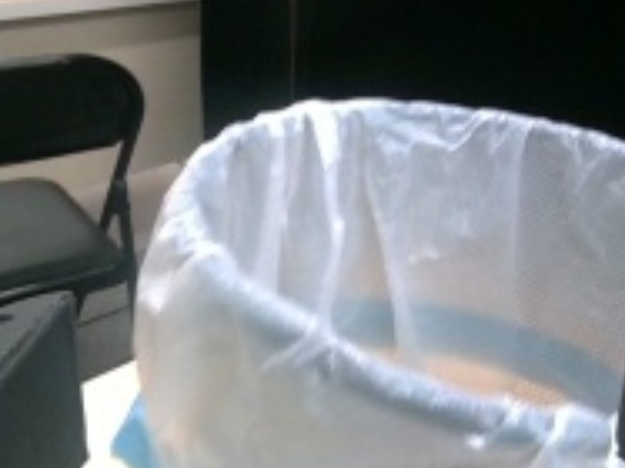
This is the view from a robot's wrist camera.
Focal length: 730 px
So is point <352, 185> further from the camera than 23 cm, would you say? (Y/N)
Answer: Y.
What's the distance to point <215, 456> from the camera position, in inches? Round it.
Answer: 9 in.
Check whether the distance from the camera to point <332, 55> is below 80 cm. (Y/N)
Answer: N.
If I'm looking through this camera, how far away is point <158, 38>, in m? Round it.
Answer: 1.80 m.
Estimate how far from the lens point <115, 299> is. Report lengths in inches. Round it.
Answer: 72 in.
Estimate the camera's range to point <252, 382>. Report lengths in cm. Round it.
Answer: 20 cm.
